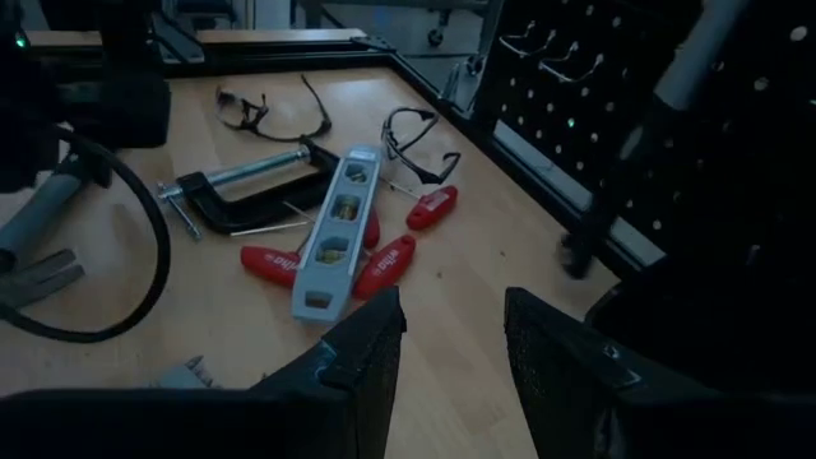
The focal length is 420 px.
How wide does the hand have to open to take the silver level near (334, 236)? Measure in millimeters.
41 millimeters

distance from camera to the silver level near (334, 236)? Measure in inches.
13.0 inches

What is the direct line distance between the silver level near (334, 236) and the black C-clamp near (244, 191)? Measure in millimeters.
129 millimeters

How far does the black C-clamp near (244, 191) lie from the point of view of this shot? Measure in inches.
15.7 inches

